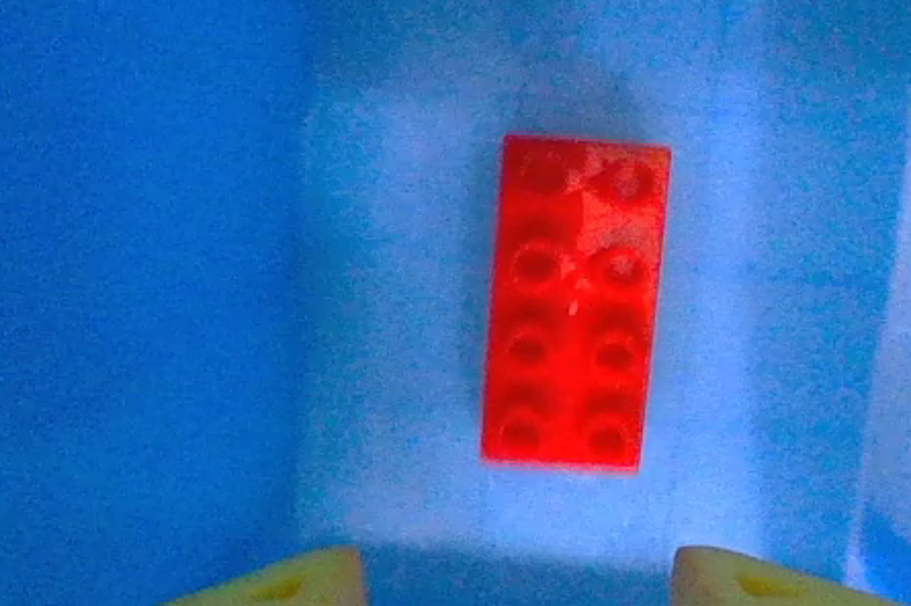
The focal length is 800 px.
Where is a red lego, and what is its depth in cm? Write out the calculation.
Location: (582, 205)
Opposite edges: (561, 465), (587, 142)
Size in the image = √((587 − 561)² + (465 − 142)²) = 324 px
Physical size ≈ 6.2 cm
Depth = focal length × physical size / size in the image = 800 × 6.2 / 324 = 15.3 cm
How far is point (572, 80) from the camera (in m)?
0.166
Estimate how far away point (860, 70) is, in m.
0.164
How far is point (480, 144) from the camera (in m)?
0.167
